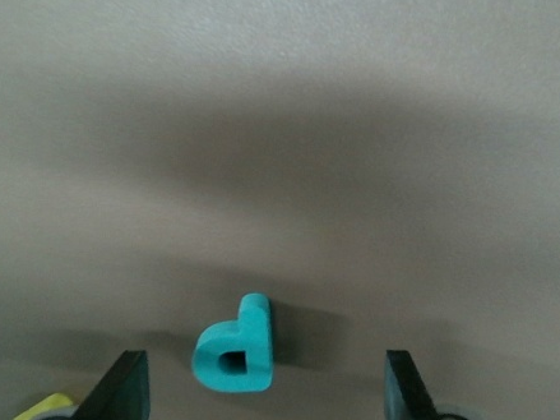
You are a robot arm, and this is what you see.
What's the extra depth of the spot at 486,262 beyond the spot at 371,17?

around 2.4 centimeters

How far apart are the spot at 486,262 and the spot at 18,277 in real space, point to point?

around 15.2 centimeters

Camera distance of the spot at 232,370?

around 16.7 centimeters

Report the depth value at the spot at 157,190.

around 15.3 centimeters

